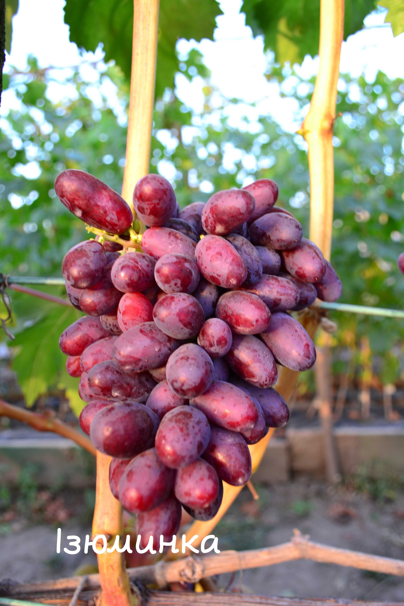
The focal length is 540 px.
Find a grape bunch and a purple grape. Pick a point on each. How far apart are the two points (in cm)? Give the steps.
Grape bunch: at (185, 336), depth ≈ 30.6 cm
Purple grape: at (93, 201), depth ≈ 31.5 cm
Gap in the image plane ≈ 9.5 cm
Depth gap = 31.5 - 30.6 = 0.9 cm
Distance = √(gap in the image plane² + depth gap²) = √(9.5² + 0.9²) = 9.5 cm
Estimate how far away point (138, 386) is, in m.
0.320
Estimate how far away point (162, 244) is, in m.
0.324
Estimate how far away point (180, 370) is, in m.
0.286
